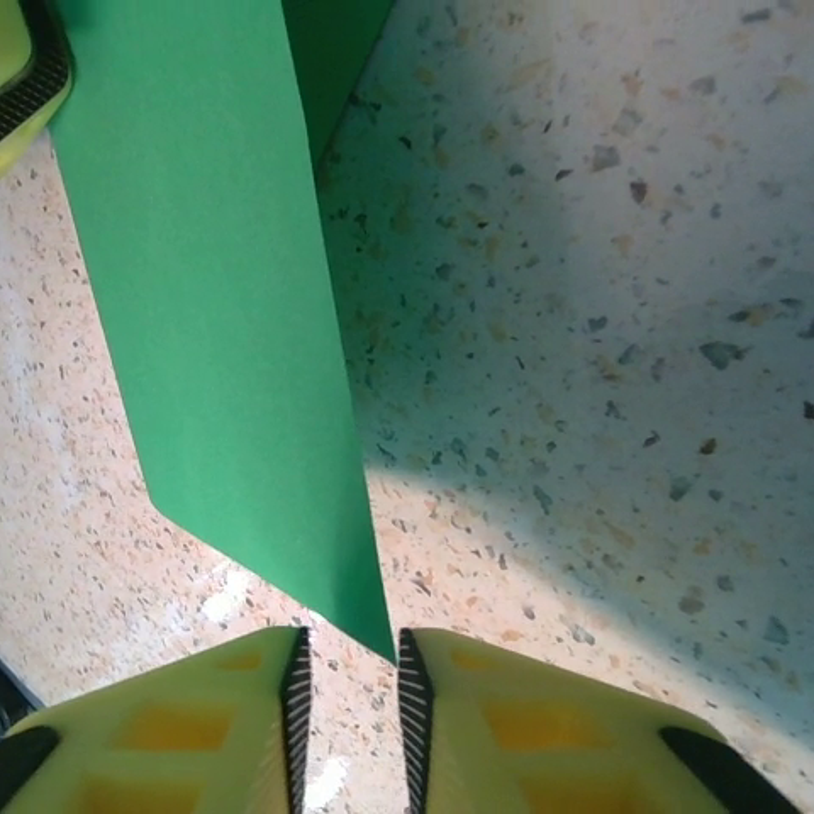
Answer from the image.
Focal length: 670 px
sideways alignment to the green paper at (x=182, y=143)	Left: 2.6 centimetres.
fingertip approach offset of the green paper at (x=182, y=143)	3.8 centimetres.
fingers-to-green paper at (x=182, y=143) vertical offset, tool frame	Up: 6.5 centimetres.
